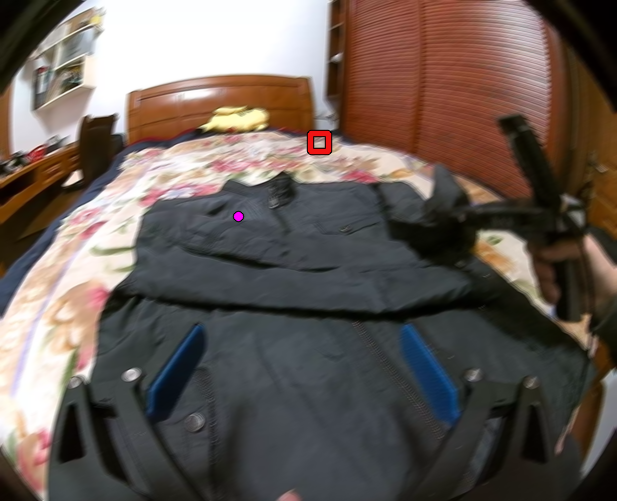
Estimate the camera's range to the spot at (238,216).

410 millimeters

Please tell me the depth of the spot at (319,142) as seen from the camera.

1239 millimeters

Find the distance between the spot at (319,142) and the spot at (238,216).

1038 millimeters

